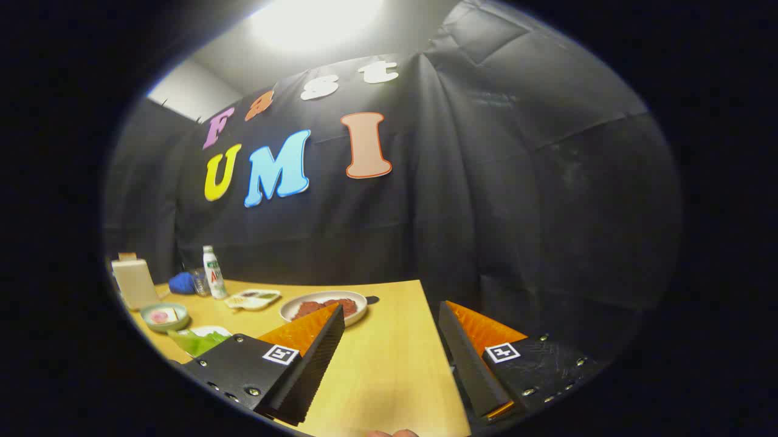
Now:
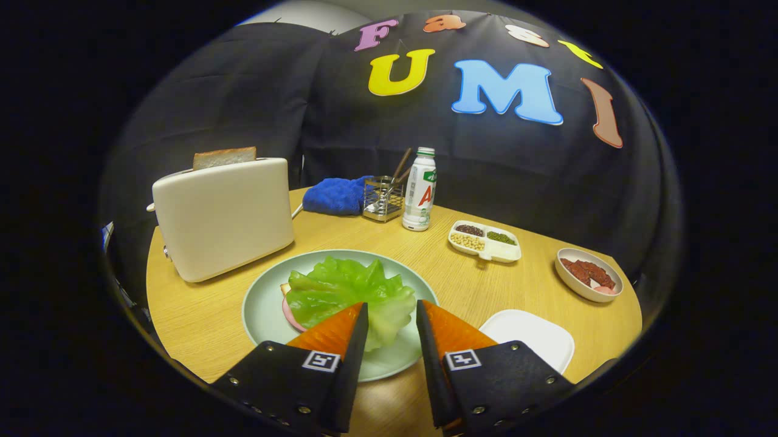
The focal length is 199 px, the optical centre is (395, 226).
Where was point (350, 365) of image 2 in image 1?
on the gripper
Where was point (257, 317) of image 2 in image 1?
hidden
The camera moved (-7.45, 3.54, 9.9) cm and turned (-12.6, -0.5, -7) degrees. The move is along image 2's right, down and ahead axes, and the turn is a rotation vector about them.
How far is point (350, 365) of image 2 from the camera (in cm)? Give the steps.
Same point in image 1: it moves with the camera, so can't triangulate
Depth ≈ 6.5 cm
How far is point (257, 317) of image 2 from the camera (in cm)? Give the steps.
Same point in image 1: hidden, so can't triangulate
Depth ≈ 14.8 cm
